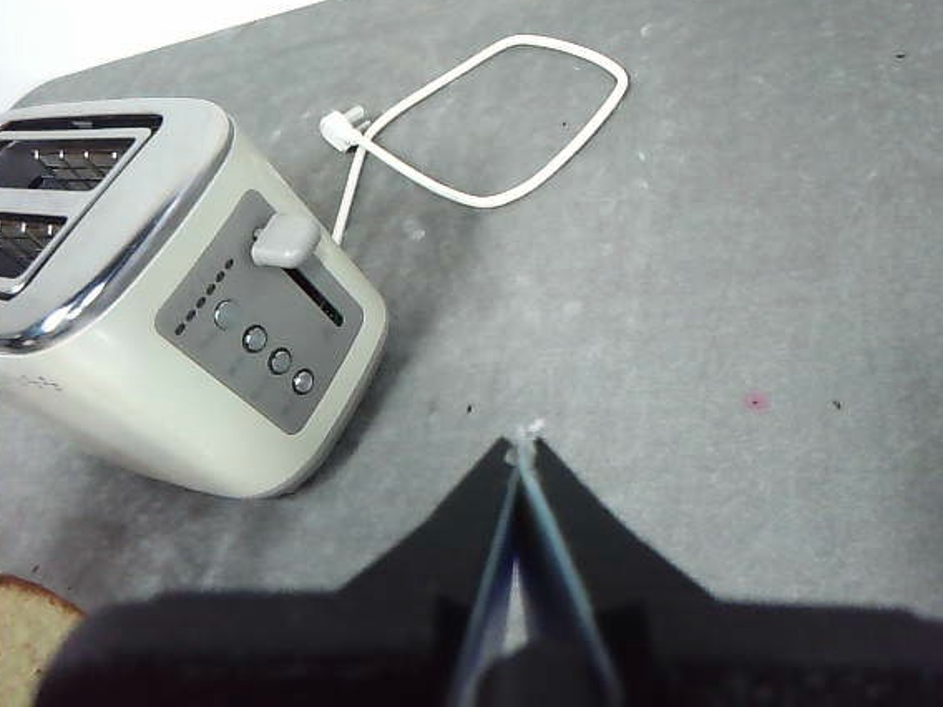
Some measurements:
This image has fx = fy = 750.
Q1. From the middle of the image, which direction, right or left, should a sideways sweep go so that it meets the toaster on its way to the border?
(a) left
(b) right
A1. a

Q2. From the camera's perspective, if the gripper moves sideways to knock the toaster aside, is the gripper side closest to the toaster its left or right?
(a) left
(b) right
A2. a

